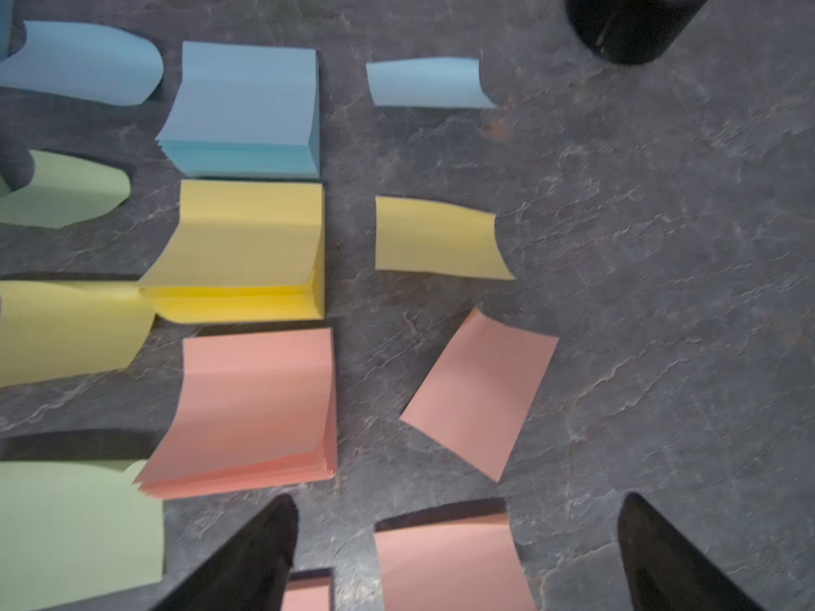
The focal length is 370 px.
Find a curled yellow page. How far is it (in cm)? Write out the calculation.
Pixel: (431, 236)
Opposite edges: (376, 232), (496, 242)
Apparent size = sqrt((496 - 376)^2 + (242 - 232)^2) = 120 px
Actual size: about 7.6 cm
Depth = focal length * actual size / apparent size = 370 * 7.6 / 120 = 23.4 cm
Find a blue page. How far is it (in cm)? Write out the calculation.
Pixel: (438, 82)
Opposite edges: (368, 82), (480, 82)
Apparent size = 480 - 368 = 112 px
Actual size: about 7.6 cm
Depth = focal length * actual size / apparent size = 370 * 7.6 / 112 = 25.1 cm
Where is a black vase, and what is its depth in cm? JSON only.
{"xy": [627, 26], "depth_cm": 24.8}
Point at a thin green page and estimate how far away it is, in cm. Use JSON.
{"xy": [77, 542], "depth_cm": 18.6}
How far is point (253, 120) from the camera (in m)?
0.21
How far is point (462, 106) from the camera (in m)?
0.25
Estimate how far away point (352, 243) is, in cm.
22.8
